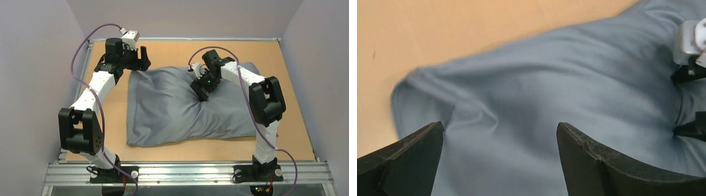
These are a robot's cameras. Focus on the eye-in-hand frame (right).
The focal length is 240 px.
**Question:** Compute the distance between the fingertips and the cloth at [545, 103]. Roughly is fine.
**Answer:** roughly 20 centimetres

